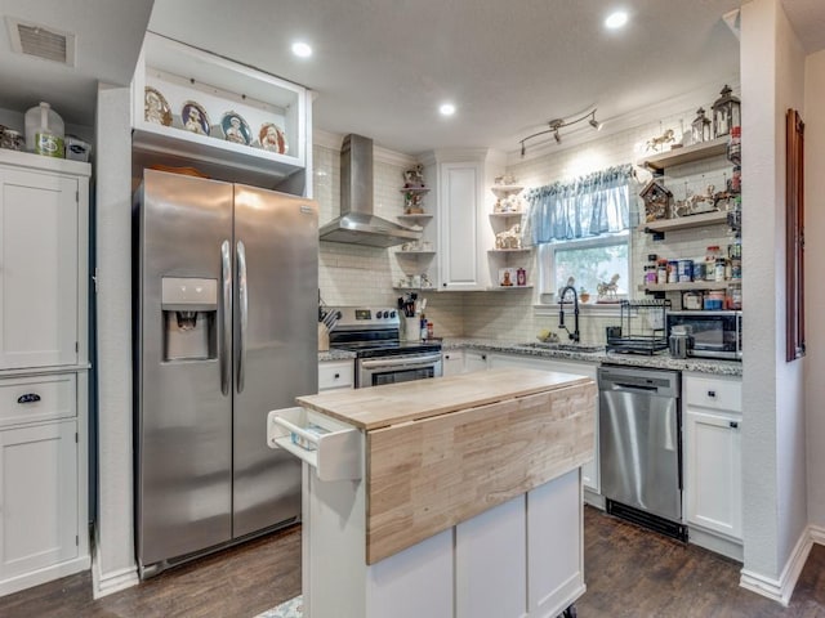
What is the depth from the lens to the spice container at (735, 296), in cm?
263.9
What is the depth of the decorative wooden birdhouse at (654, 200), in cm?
304.5
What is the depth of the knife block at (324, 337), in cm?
334.0
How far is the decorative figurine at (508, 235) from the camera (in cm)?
405.9
